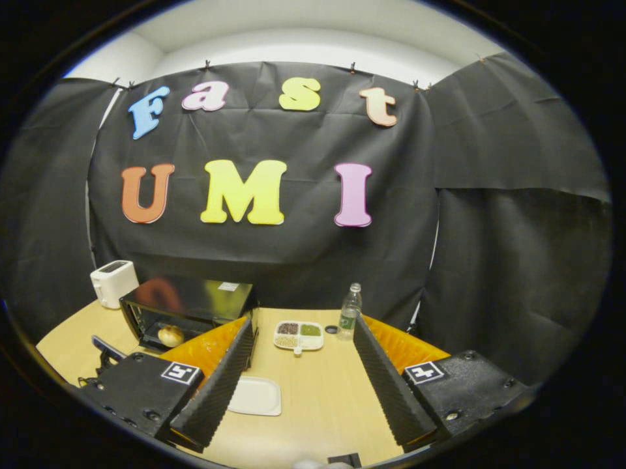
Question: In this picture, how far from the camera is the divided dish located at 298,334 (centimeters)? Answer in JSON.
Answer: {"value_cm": 60}

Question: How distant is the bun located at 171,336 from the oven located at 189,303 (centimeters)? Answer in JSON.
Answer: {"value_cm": 15}

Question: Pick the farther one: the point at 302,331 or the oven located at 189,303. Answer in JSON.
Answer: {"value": "point at 302,331"}

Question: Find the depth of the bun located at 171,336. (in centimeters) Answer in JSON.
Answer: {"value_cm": 41}

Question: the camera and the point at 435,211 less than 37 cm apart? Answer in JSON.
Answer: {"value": false}

